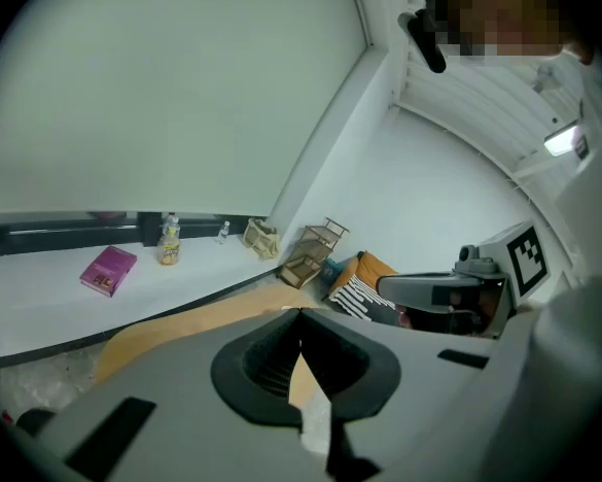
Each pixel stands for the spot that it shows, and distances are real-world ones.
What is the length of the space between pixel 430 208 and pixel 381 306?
1.406 m

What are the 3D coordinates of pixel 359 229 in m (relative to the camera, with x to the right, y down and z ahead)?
(0.804, -0.160, 2.058)

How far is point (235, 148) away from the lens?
27.71 inches

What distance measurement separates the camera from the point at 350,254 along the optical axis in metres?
2.149

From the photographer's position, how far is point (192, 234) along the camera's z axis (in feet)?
3.022

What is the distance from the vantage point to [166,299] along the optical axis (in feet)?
2.062

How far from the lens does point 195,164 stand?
583 mm

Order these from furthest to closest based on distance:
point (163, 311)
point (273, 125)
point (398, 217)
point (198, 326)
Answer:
point (398, 217)
point (273, 125)
point (163, 311)
point (198, 326)

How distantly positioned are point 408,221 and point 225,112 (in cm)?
219.0

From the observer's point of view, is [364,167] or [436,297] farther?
[364,167]

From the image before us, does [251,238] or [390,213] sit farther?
[390,213]

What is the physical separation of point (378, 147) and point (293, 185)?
1481 mm

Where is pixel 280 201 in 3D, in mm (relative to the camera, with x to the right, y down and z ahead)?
(-177, -342, 1306)

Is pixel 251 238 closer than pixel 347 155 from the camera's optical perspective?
Yes

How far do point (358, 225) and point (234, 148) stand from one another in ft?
5.874

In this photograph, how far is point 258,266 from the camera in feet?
4.337

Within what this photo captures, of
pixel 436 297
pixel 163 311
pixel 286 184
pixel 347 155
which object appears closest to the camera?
pixel 436 297

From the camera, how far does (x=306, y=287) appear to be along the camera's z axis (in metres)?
1.886

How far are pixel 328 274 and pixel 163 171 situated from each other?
2.064 metres

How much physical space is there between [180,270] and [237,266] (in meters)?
0.407

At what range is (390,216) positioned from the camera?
1.887m

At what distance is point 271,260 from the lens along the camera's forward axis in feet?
4.822

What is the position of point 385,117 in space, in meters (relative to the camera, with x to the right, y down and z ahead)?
(1.192, -1.715, 1.672)
